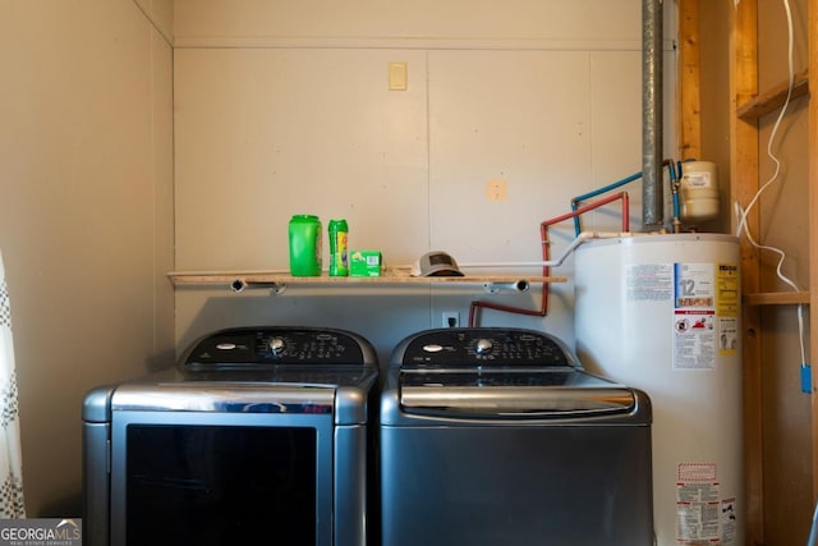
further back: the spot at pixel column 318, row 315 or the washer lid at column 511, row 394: the spot at pixel column 318, row 315
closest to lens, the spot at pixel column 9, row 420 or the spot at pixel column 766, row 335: the spot at pixel column 9, row 420
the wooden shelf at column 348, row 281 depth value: 175 cm
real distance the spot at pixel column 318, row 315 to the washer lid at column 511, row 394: 92 cm
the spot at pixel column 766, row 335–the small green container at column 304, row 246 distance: 144 cm
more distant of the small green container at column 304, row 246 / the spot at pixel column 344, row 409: the small green container at column 304, row 246
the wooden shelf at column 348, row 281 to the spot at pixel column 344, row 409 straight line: 59 cm
